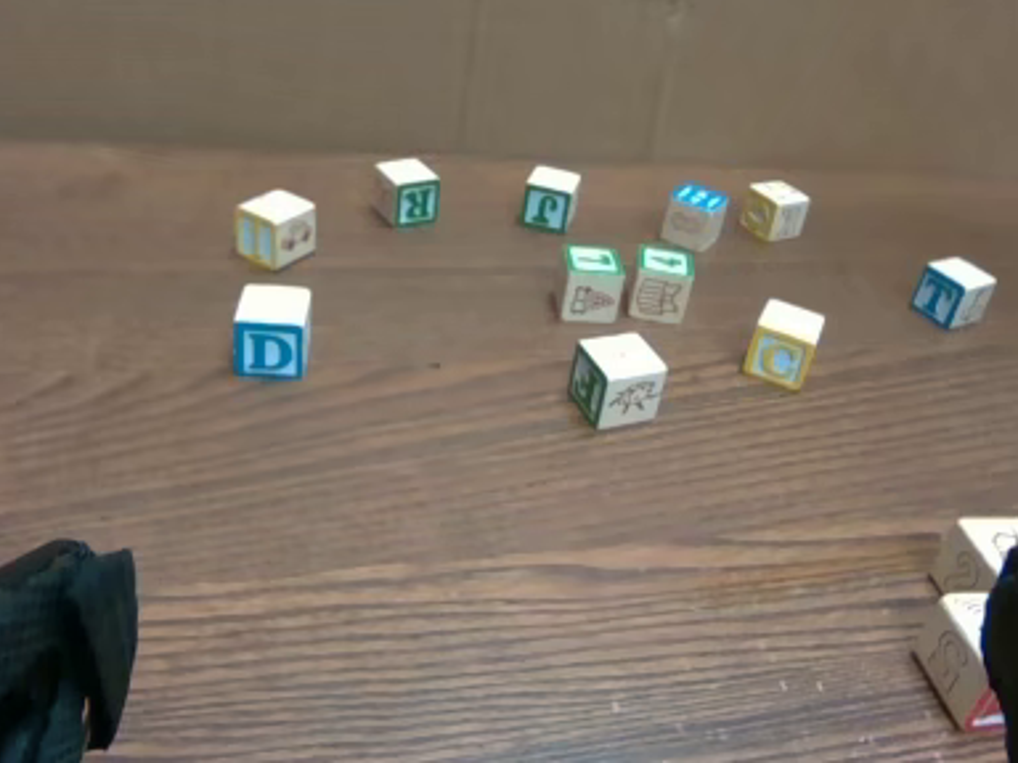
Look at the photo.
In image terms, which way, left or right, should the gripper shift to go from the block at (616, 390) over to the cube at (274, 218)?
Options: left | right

left

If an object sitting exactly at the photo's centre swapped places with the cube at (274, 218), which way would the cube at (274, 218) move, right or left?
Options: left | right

right

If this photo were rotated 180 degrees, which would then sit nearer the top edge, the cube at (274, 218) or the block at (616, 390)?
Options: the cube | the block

the block

